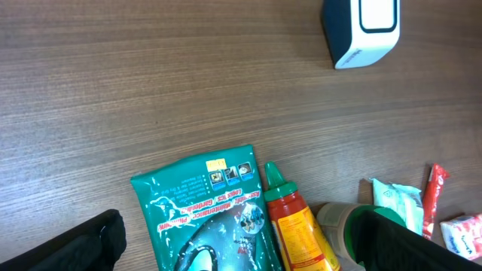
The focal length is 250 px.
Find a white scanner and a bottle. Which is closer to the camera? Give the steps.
White scanner: at (360, 22), depth ≈ 32.1 cm
Bottle: at (306, 251), depth ≈ 25.5 cm
Comparison: 25.5 < 32.1
Closer to the camera: bottle
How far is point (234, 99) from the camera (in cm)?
31.9
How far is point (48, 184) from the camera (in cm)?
24.2
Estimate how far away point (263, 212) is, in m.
0.282
